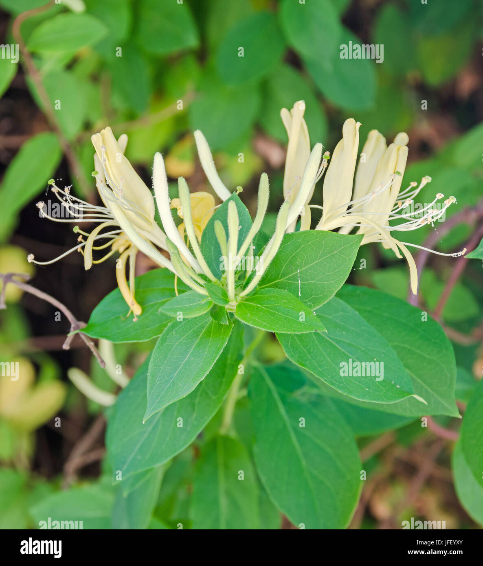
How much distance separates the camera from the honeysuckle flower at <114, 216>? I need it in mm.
193 mm

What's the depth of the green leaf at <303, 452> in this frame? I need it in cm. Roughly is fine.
24 cm

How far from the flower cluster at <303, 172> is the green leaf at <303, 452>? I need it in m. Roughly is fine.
0.09 m

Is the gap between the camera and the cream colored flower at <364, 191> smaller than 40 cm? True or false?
true

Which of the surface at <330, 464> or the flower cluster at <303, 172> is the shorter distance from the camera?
the flower cluster at <303, 172>

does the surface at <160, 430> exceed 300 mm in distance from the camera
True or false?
false

